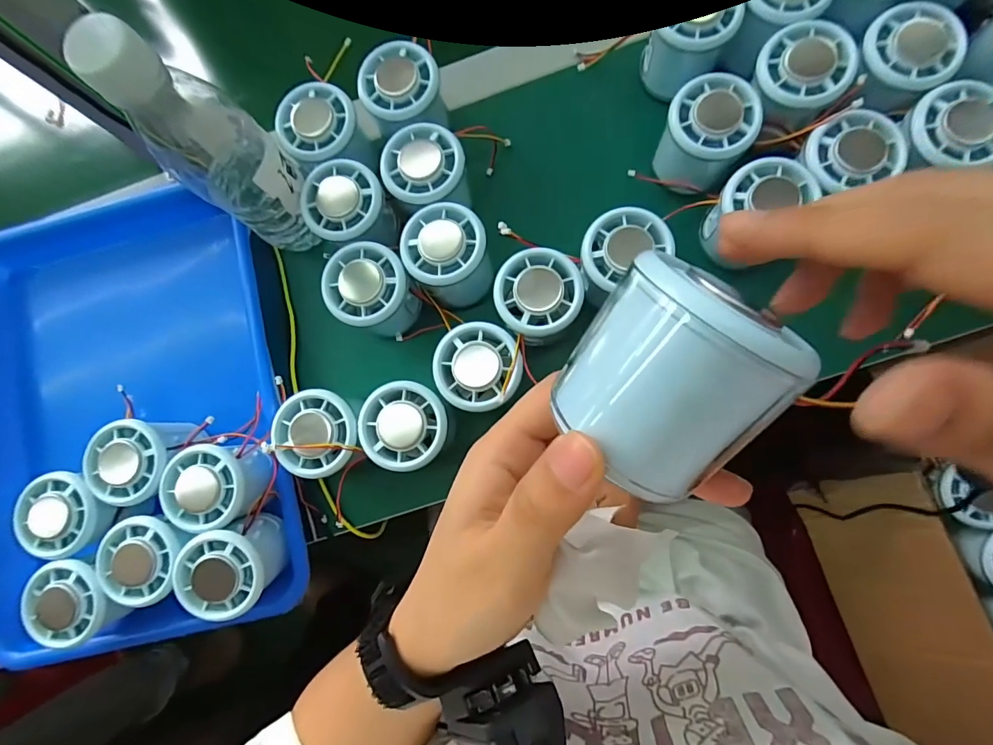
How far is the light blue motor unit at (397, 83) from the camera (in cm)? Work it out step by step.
Endpoints: (389, 42), (405, 126)
True span ≈ 6.4 cm
Span in pixels = sqrt((405 - 389)^2 + (126 - 42)^2) = 86 px
Focal length ≈ 450 px
Distance from the camera = focal length * true span / span in pixels = 450 * 6.4 / 86 = 33.5 cm
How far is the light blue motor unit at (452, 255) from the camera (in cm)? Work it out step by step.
Endpoints: (446, 202), (446, 307)
True span ≈ 7.6 cm
Span in pixels = 307 - 202 = 105 px
Distance from the camera = focal length * true span / span in pixels = 450 * 7.6 / 105 = 32.6 cm
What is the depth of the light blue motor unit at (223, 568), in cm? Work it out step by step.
Endpoints: (174, 563), (286, 563)
True span ≈ 7.7 cm
Span in pixels = 286 - 174 = 112 px
Distance from the camera = focal length * true span / span in pixels = 450 * 7.7 / 112 = 30.9 cm
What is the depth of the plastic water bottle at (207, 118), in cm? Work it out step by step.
Endpoints: (67, 30), (320, 241)
True span ≈ 20.9 cm
Span in pixels = sqrt((320 - 67)^2 + (241 - 30)^2) = 329 px
Distance from the camera = focal length * true span / span in pixels = 450 * 20.9 / 329 = 28.6 cm
